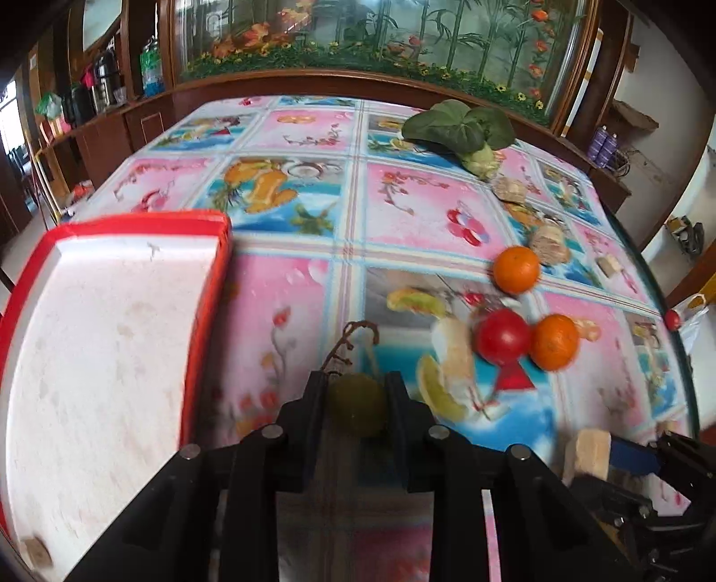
(1) Estimate the extra distance from the camera to the leafy green vegetable located at x=466, y=130 compared with the red tomato located at x=504, y=337. Give it in millimeters. Roughly is fine.
Solution: 118 mm
(2) which is deeper the brown stem located at x=347, y=343 or the round green fruit located at x=357, y=405
Solution: The brown stem
(3) Say the depth of the red tray located at x=208, y=309. Give it in millimeters. Roughly is fine.
Solution: 109 mm
(4) In three-dimensional space, how far apart are the red tray located at x=208, y=309 and the counter located at x=403, y=211? Give it in millimeters. Roughly is fine.
Solution: 164 mm
